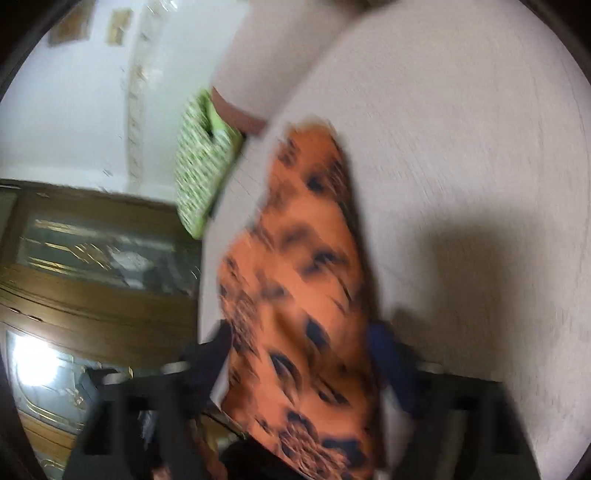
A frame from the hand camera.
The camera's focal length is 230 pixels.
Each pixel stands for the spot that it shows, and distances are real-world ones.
The point at (327,93) lies at a distance from the point at (304,79) of about 147mm.
The estimated depth of the point at (405,300) from the camera is 121mm.
Of the point at (304,79) and the point at (471,142), the more remote from the camera is the point at (304,79).
The range from the camera to the point at (424,178) is 120mm.
Comparing the point at (317,206) with the point at (327,93), the nearer to the camera is the point at (317,206).
